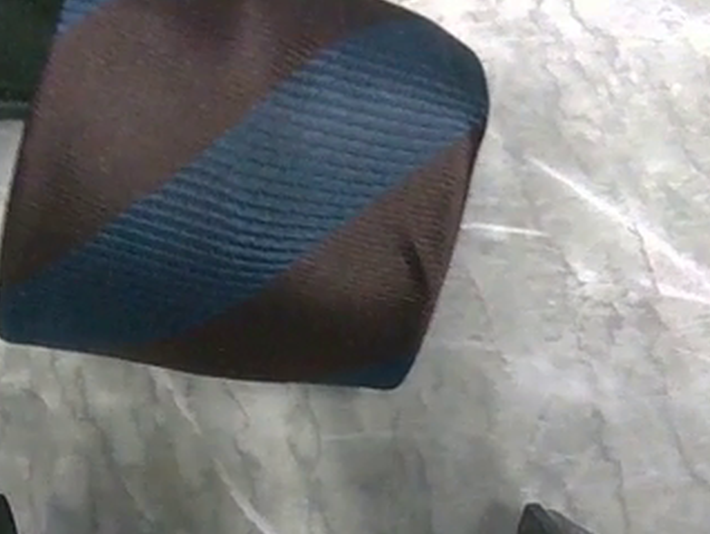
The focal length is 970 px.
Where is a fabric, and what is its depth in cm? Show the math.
Pixel: (262, 108)
Opposite edges: (40, 84), (474, 159)
Span in the image = √((474 - 40)² + (159 - 84)²) = 440 px
Physical span ≈ 5.5 cm
Depth = focal length · physical span / span in the image = 970 · 5.5 / 440 = 12.1 cm
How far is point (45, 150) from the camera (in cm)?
11.7
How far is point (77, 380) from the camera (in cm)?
17.5
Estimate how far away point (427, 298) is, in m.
0.129
